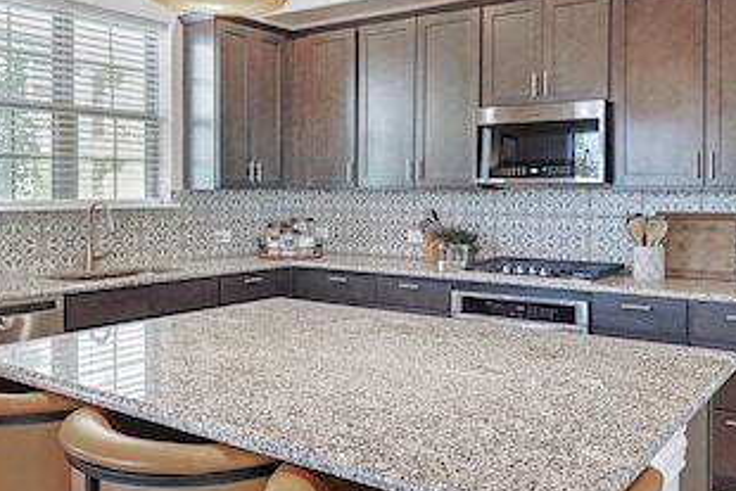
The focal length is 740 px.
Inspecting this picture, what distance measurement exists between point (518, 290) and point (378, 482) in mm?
2781

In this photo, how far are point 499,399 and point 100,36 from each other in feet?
12.6

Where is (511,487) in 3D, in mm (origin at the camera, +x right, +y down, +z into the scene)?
(224, 373, 1158)

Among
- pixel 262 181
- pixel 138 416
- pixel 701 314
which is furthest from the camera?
pixel 262 181

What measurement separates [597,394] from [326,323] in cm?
110

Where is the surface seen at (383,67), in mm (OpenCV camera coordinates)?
(106, -1162, 4775)

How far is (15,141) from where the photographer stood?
4129 millimetres

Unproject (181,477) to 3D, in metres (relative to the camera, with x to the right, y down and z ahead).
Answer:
(-0.35, 0.44, 1.47)

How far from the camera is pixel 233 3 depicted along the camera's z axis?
97.3 inches

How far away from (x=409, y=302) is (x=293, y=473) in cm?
301

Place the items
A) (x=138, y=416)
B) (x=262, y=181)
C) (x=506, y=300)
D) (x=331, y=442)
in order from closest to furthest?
(x=331, y=442), (x=138, y=416), (x=506, y=300), (x=262, y=181)

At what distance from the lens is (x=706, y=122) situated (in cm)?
355

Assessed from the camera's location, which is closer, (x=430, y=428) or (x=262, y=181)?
(x=430, y=428)

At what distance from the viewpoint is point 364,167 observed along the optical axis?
491 cm

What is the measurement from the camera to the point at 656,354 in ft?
6.78

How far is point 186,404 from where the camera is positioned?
1620 mm

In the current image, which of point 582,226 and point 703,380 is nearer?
point 703,380

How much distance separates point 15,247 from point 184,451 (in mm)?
3045

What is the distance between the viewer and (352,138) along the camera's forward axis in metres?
4.97

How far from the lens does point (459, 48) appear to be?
14.5 ft

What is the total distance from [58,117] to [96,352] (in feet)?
8.58

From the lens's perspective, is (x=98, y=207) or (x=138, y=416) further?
(x=98, y=207)

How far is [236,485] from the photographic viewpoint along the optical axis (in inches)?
58.5
